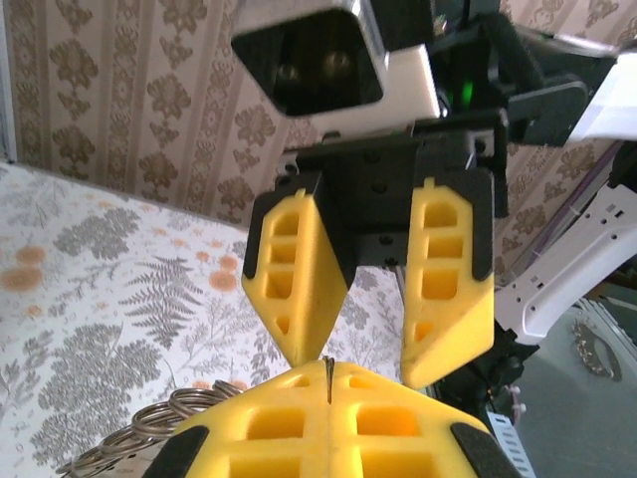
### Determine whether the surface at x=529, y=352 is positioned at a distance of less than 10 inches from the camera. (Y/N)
N

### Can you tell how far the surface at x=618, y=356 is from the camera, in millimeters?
782 millimeters

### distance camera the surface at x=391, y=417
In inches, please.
2.8 inches

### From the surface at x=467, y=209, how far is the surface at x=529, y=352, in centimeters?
42.0 centimeters

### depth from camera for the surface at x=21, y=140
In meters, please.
0.651 meters

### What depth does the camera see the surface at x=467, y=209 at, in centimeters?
12.3 centimeters

